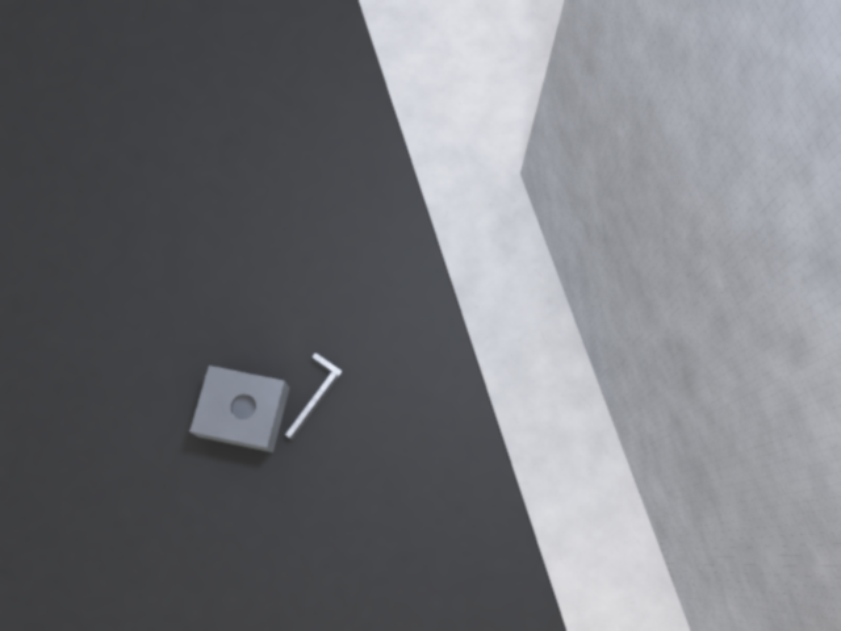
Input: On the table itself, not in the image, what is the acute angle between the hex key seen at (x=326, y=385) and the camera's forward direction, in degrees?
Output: 35
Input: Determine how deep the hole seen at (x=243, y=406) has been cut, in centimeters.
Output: 0.8
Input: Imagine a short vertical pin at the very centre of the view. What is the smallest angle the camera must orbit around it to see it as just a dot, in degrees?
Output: 17
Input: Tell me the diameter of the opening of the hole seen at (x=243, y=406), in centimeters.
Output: 2.0
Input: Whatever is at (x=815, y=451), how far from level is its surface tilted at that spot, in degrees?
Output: 90
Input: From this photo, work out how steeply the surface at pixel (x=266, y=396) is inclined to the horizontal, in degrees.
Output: 0
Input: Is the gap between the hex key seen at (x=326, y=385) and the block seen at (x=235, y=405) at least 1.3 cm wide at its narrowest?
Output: no
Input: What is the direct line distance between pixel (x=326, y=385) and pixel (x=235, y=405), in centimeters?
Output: 7.4
